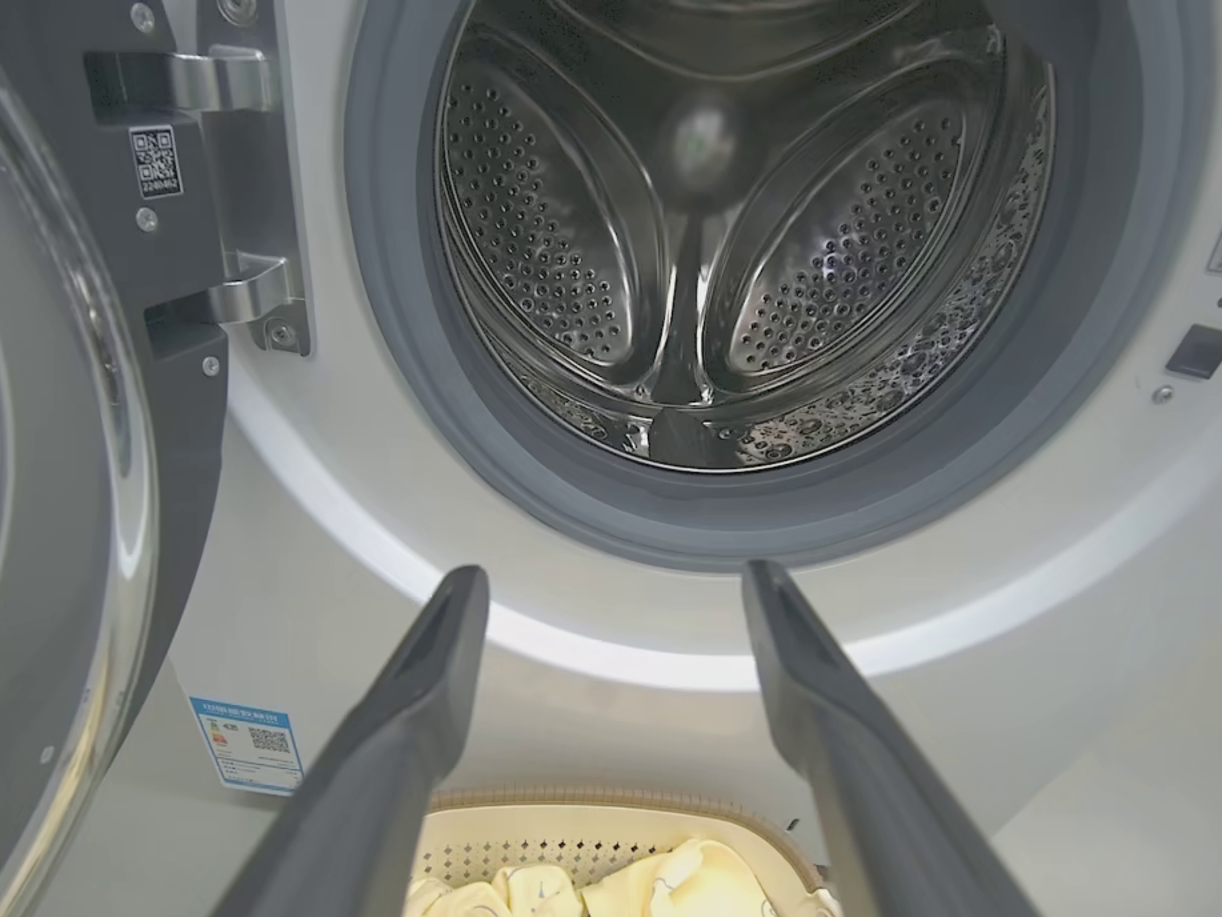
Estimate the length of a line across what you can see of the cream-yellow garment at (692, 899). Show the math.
Actual span ≈ 9.8 cm
Endpoints: (584, 899), (766, 899)
Span in the image = 766 − 584 = 182 px
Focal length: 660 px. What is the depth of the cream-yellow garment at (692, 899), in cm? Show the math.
Distance = focal length × actual span / span in the image = 660 × 9.8 / 182 = 35.5 cm
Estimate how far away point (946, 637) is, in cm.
33.0
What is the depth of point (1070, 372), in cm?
25.9
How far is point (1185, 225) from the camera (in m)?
0.227
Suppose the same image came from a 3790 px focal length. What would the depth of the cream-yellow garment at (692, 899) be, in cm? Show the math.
Distance = focal length × actual span / span in the image = 3790 × 9.8 / 182 = 204.1 cm
